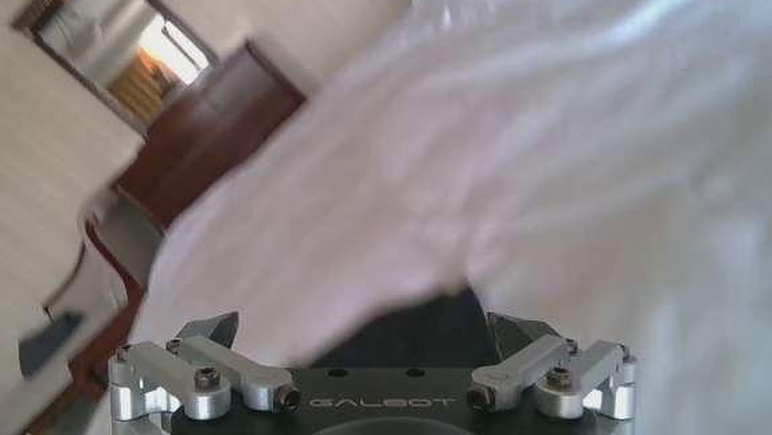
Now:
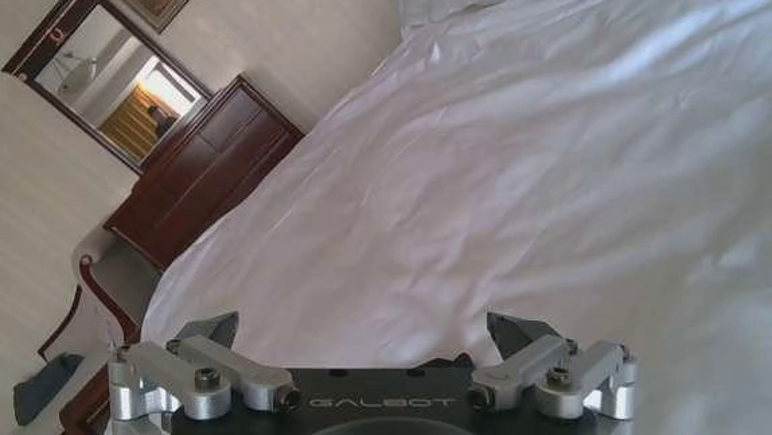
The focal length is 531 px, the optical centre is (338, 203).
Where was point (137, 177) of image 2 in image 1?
[142, 139]
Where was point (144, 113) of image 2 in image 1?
[148, 78]
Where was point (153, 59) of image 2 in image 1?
[159, 20]
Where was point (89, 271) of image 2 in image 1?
[94, 230]
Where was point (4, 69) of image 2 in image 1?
[10, 25]
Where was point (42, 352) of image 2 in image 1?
[47, 308]
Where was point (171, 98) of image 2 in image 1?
[176, 61]
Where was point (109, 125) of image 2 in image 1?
[114, 87]
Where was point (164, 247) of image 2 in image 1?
[168, 209]
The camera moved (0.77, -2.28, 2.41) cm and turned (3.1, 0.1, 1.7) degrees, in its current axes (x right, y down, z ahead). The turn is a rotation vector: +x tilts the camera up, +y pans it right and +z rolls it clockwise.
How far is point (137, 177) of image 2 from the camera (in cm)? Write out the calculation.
Same point in image 1: (142, 139)
Lens distortion: small
Corrected for the turn = (142, 139) rotated by (-3.1, -0.1, -1.7) degrees = (140, 174)
Shift in x = 140 − 137 = 3 px, too small to triangulate
Depth ≈ 334.5 cm
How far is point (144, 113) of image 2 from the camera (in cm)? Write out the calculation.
Same point in image 1: (148, 78)
Lens distortion: small
Corrected for the turn = (148, 78) rotated by (-3.1, -0.1, -1.7) degrees = (146, 114)
Shift in x = 146 − 144 = 2 px, too small to triangulate
Depth ≈ 324.0 cm
